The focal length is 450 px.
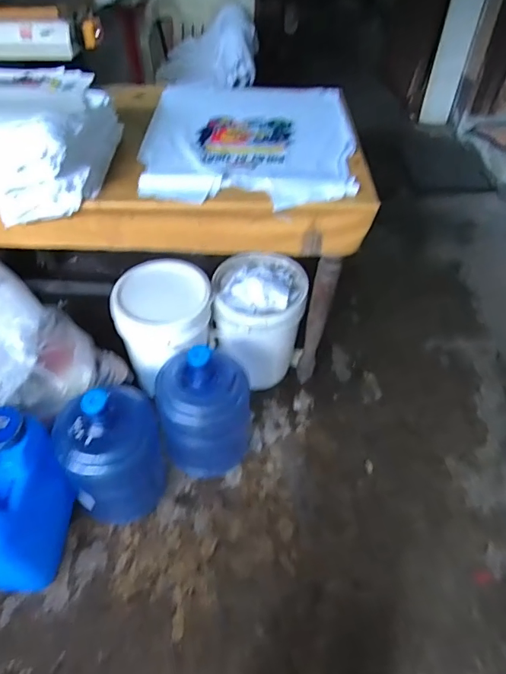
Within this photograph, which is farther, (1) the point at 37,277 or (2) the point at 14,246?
(1) the point at 37,277

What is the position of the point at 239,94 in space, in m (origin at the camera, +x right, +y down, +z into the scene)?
(-0.048, -0.794, 1.487)

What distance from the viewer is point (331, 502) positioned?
4.489ft

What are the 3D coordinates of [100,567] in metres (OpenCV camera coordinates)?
(-0.418, 0.631, 1.208)

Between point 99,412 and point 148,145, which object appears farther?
point 148,145

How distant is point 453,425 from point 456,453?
0.337 ft

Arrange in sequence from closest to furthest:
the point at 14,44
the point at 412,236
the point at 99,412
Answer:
the point at 99,412 < the point at 14,44 < the point at 412,236

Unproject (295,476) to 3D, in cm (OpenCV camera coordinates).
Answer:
(12.7, 42.8, 140.2)

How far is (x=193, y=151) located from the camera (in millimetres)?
1188

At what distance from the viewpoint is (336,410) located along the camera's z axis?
1.573 meters

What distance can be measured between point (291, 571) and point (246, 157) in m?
1.109

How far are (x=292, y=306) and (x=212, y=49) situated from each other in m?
1.841

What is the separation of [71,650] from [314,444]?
88.4 cm

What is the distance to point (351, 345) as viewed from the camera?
194.9cm

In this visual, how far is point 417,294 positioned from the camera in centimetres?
187.4

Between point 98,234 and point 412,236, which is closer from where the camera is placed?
point 98,234

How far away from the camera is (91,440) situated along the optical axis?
1042 millimetres

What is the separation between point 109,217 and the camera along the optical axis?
3.532ft

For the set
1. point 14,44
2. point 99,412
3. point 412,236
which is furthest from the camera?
point 412,236

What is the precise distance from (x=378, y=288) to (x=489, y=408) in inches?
22.86

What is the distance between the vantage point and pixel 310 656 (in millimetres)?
1108

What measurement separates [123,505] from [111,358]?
469 millimetres

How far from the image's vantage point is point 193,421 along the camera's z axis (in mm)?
1153
